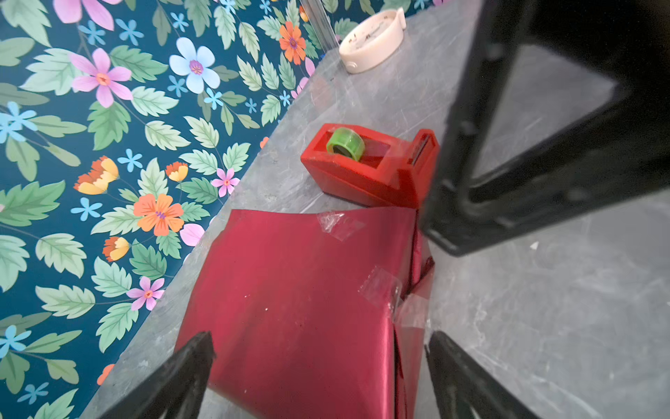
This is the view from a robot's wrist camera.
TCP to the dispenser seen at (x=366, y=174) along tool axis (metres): 0.15
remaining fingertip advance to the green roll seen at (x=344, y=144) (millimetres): 182
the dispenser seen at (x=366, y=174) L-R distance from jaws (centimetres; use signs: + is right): +5
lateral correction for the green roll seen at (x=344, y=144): right
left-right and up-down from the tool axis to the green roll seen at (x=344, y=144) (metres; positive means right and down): (+0.03, -0.04)
